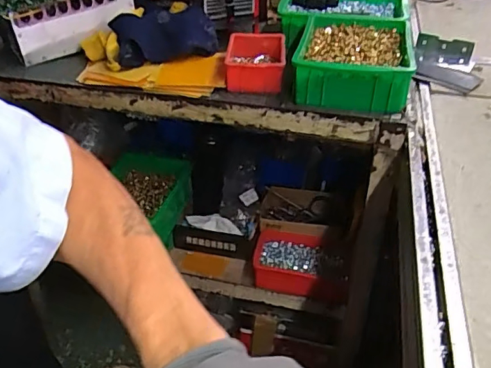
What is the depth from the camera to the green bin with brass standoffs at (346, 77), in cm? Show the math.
Edge pixels: (291, 64), (415, 64)
Actual span across the view: about 21.2 cm
Apparent span = 415 - 291 = 124 px
Focal length: about 480 px
Depth = focal length * actual span / apparent span = 480 * 21.2 / 124 = 82.1 cm
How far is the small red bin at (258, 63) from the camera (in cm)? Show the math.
Edge pixels: (224, 62), (285, 62)
Actual span across the view: about 10.7 cm
Apparent span = 285 - 224 = 61 px
Depth = focal length * actual span / apparent span = 480 * 10.7 / 61 = 84.2 cm
